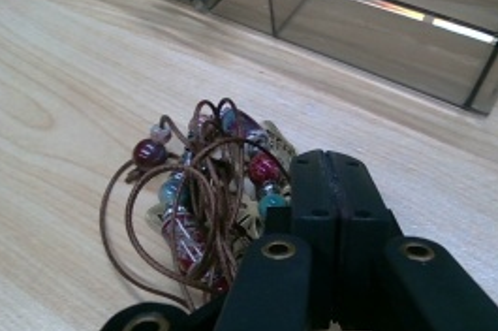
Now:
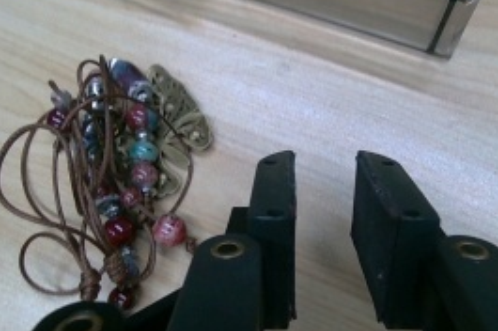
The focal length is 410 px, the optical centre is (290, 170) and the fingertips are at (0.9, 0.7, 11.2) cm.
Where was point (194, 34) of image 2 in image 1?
[220, 67]
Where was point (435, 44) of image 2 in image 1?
[472, 99]
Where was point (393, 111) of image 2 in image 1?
[424, 164]
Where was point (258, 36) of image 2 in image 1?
[286, 75]
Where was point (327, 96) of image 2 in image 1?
[353, 141]
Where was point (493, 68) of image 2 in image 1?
out of view
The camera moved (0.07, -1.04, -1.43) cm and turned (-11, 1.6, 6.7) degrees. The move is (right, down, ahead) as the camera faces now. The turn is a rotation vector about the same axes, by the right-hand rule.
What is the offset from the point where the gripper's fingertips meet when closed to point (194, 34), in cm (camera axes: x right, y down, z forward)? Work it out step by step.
In image 1: (220, 67)
Lens distortion: small
With the camera's turn undone = (220, 67) rotated by (11, -1.6, -6.7) degrees = (186, -12)
Shift in y = -12 − 34 = -46 px
Pixels from centre = -12 − 170 = -182 px
Depth = (focal length × move down − pixels from centre × move ahead) ÷ shift = (410 × (-1.04) − (-182) × (-1.43)) ÷ (-46) = (-426.4 − 260.26) ÷ (-46) = -686.66 ÷ (-46) = 14.9 cm
Right of the camera = (x − centre x) × depth ÷ focal length = (194 − 290) × 14.9 ÷ 410 = -3.5 cm
Down from the camera = (y − centre y) × depth ÷ focal length = (34 − 170) × 14.9 ÷ 410 = -4.9 cm
From the fingertips = (right, down, depth) − fingertips = (-3.5, -4.9, 14.9) − (0.9, 0.7, 11.2) = (-4.4, -5.6, 3.7) cm
Between the fingers? no
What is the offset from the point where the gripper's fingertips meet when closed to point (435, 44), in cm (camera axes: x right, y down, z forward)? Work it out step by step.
In image 1: (472, 99)
Lens distortion: small
With the camera's turn undone = (472, 99) rotated by (11, -1.6, -6.7) degrees = (454, -6)
Shift in y = -6 − 44 = -50 px
Pixels from centre = -6 − 170 = -176 px
Depth = (focal length × move down − pixels from centre × move ahead) ÷ shift = (410 × (-1.04) − (-176) × (-1.43)) ÷ (-50) = (-426.4 − 251.68) ÷ (-50) = -678.08 ÷ (-50) = 13.6 cm
Right of the camera = (x − centre x) × depth ÷ focal length = (435 − 290) × 13.6 ÷ 410 = 4.8 cm
Down from the camera = (y − centre y) × depth ÷ focal length = (44 − 170) × 13.6 ÷ 410 = -4.2 cm
From the fingertips = (right, down, depth) − fingertips = (4.8, -4.2, 13.6) − (0.9, 0.7, 11.2) = (3.9, -4.9, 2.4) cm
Between the fingers? no
